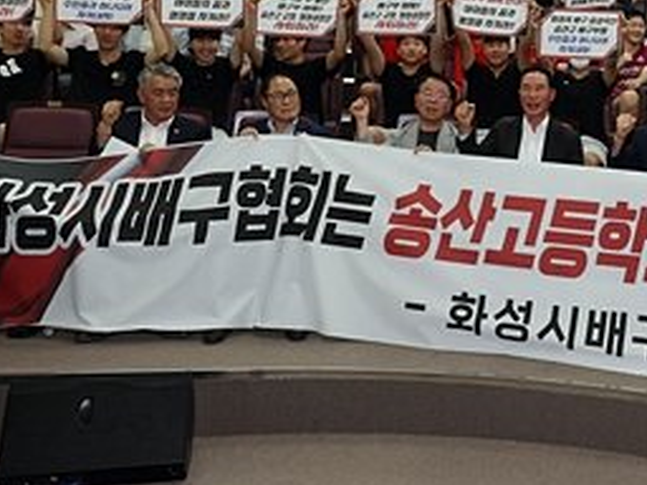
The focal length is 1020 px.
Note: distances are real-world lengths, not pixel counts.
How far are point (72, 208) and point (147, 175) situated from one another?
0.29m

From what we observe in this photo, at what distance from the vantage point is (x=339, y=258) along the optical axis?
371 cm

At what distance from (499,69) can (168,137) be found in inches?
65.8

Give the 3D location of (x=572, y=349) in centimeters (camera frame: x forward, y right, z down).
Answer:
(337, 84, 37)

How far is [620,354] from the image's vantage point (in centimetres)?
327

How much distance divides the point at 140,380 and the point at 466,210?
122 cm

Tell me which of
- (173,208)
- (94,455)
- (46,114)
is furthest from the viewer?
(46,114)

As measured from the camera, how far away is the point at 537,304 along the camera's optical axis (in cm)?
342

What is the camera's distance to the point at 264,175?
149 inches

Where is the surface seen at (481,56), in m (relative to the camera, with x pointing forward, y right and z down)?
(5.46, 0.86, -1.01)

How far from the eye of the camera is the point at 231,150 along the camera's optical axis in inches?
150

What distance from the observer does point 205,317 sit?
3811mm

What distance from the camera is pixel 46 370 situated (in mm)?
3457

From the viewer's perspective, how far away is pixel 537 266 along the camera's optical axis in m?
3.42

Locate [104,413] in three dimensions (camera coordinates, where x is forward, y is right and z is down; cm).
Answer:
(311, -62, 49)

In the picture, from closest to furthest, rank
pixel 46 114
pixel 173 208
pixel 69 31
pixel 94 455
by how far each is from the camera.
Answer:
pixel 94 455 < pixel 173 208 < pixel 46 114 < pixel 69 31

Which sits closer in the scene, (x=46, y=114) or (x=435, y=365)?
(x=435, y=365)

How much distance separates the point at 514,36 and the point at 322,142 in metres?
1.84

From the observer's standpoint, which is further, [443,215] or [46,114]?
[46,114]

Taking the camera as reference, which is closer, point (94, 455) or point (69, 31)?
point (94, 455)

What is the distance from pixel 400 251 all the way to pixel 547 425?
805mm

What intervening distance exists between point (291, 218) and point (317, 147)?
276 mm

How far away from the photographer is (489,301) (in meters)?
3.49
